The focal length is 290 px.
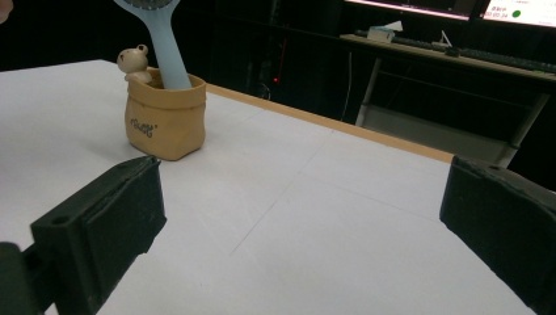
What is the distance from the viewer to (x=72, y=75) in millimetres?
488

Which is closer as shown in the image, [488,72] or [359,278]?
[359,278]

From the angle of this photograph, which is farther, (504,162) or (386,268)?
(504,162)

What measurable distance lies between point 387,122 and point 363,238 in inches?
61.75

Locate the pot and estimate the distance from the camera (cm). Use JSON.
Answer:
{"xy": [163, 125], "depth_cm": 27.4}

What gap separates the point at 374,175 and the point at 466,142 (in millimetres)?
1458

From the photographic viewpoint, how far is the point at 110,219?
61 millimetres

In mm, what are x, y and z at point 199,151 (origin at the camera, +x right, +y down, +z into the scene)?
(-88, -6, 323)

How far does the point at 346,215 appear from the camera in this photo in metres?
0.257

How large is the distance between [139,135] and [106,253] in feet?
0.834

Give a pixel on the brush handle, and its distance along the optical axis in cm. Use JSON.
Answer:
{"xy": [169, 55], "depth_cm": 27.4}

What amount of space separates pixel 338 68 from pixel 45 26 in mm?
1373

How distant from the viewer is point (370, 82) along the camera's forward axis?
60.99 inches

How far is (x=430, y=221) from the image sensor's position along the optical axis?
26.5cm

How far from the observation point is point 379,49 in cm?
102.6

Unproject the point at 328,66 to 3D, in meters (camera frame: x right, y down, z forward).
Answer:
(0.287, -0.512, 1.604)

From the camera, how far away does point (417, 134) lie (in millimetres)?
1607

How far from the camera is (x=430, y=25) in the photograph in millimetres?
1440

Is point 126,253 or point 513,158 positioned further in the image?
point 513,158
